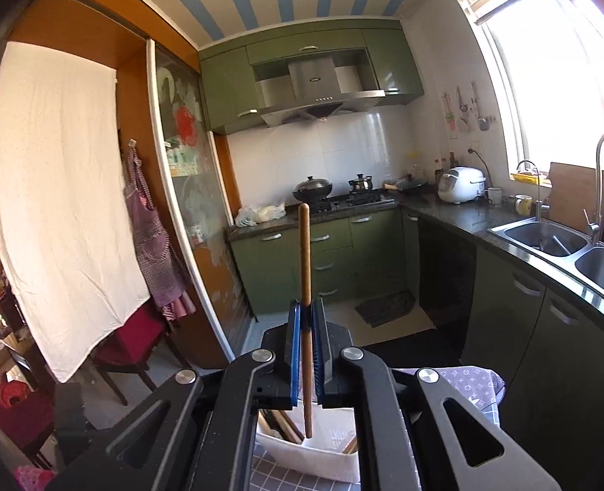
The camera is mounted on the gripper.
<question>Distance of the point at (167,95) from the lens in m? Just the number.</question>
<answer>1.104</answer>
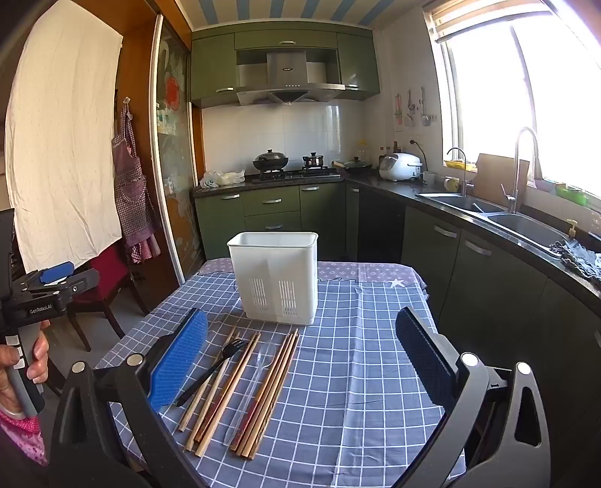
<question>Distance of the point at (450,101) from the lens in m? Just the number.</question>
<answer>1.160</answer>
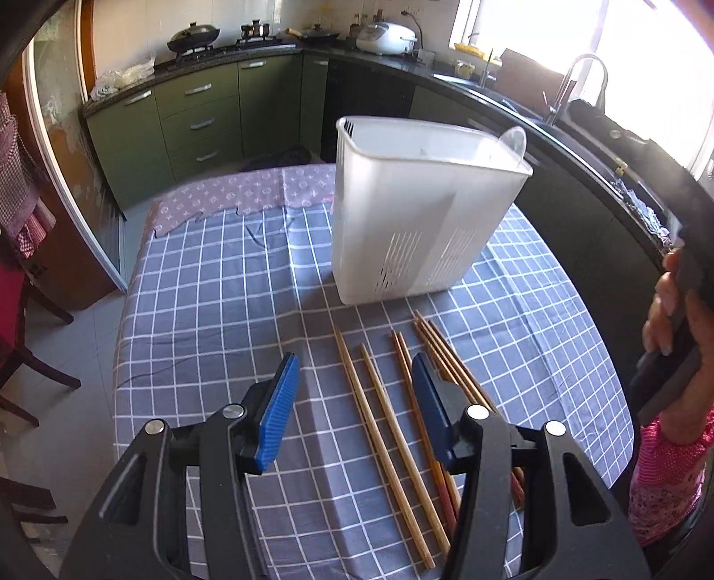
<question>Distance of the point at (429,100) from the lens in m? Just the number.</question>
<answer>0.789</answer>
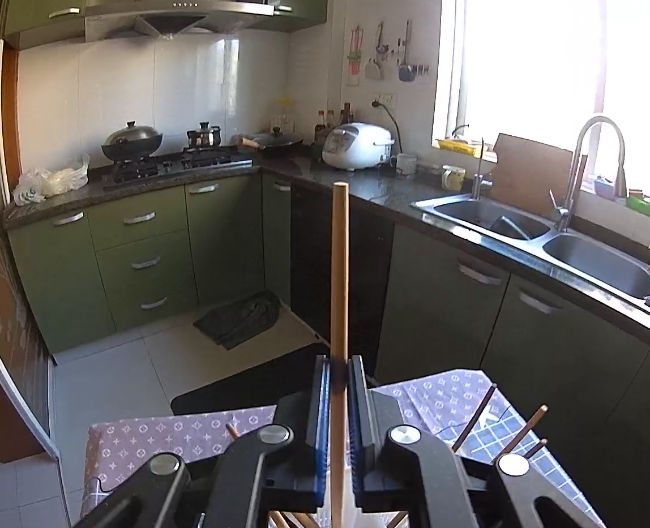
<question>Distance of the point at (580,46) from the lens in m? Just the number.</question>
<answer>0.877</answer>
